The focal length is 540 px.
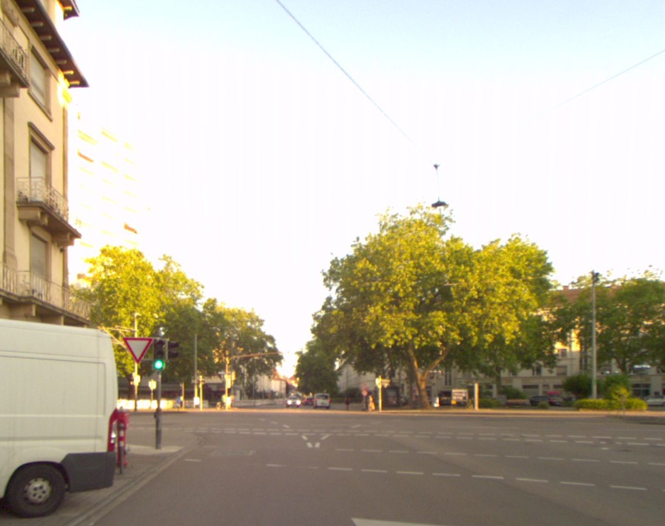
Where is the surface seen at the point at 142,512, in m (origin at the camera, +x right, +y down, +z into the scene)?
(-2.70, 3.47, 6.90)

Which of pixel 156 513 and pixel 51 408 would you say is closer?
pixel 51 408

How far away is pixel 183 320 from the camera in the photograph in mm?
65178

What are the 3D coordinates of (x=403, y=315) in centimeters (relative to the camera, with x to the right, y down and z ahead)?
(611, 474, 4917)

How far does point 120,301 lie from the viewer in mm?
65931

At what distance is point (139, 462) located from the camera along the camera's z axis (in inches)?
459

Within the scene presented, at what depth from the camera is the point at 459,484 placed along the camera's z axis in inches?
370

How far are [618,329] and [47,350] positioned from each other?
73746 mm

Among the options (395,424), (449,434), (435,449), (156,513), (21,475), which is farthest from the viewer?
(395,424)

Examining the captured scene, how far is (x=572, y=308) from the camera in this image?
74791mm

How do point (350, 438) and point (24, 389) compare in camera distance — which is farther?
point (350, 438)

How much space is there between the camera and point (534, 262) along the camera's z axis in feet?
175

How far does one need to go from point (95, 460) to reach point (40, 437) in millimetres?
771

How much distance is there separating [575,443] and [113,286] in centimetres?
5788

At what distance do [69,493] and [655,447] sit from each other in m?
16.5

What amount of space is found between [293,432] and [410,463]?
1007 centimetres

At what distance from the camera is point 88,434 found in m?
6.18

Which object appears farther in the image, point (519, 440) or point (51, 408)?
point (519, 440)

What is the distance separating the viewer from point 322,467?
11.5 m

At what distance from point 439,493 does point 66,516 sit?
19.1 ft

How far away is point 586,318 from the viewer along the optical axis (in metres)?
81.0

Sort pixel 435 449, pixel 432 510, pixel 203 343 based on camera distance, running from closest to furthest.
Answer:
pixel 432 510 < pixel 435 449 < pixel 203 343

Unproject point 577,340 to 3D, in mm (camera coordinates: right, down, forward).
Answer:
(33879, 11244, 80283)
